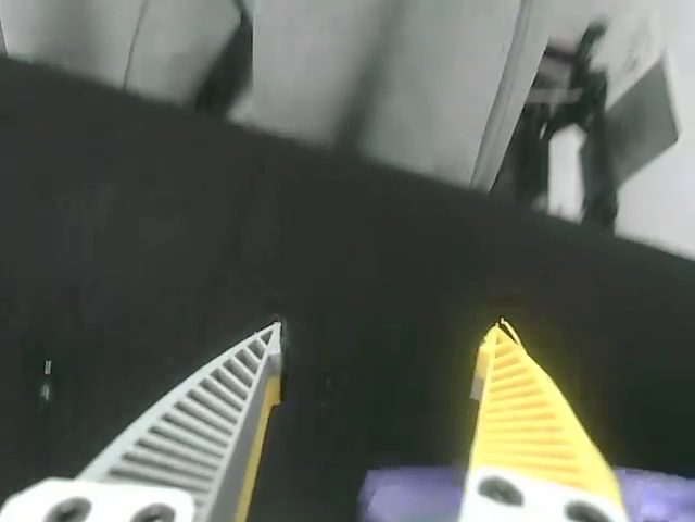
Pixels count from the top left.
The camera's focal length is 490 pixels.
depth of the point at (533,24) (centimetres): 63
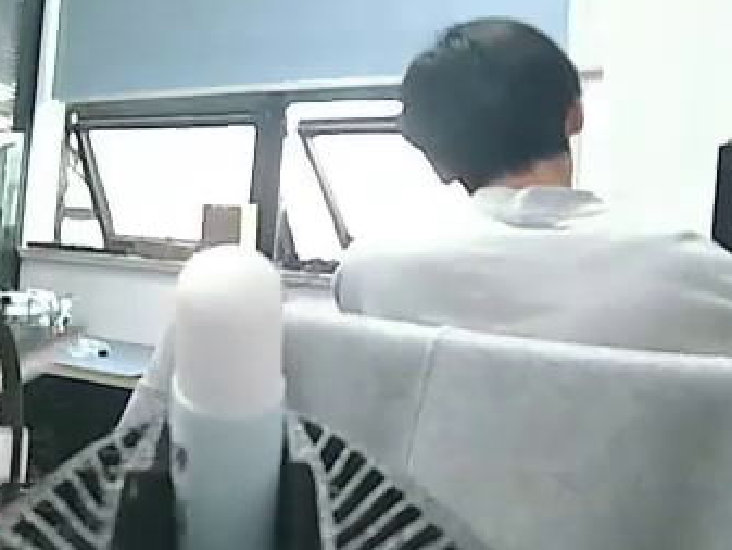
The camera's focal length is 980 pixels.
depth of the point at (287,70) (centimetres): 271
